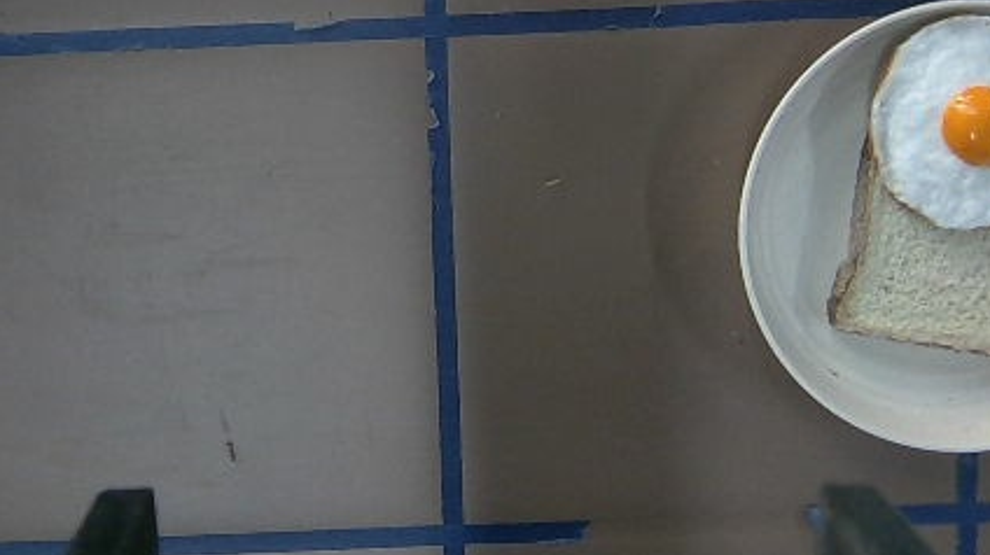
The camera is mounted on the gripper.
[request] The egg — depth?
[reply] The egg sits about 458mm away.
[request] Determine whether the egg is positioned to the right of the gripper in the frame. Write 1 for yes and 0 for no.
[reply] 1
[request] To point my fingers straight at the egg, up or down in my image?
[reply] Nudge it up.
